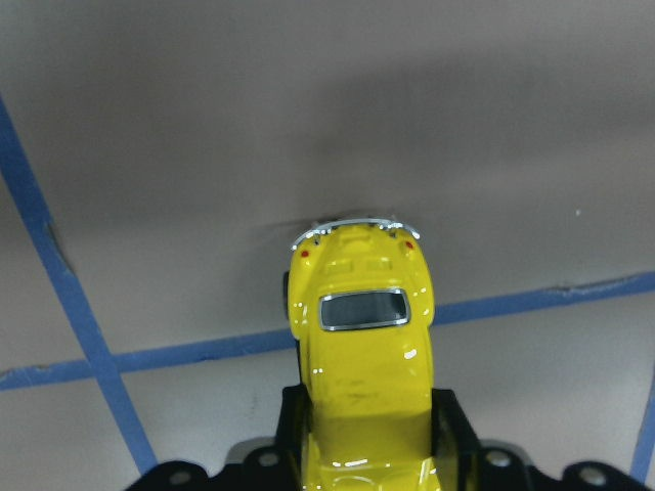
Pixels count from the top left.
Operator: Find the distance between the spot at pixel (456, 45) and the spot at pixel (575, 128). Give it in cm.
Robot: About 5.2cm
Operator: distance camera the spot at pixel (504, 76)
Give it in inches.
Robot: About 6.1in
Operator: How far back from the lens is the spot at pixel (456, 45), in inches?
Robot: About 5.9in
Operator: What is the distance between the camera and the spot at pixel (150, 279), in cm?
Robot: About 17.8cm
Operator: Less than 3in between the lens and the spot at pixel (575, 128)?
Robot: No
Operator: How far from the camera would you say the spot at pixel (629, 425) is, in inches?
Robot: About 9.1in
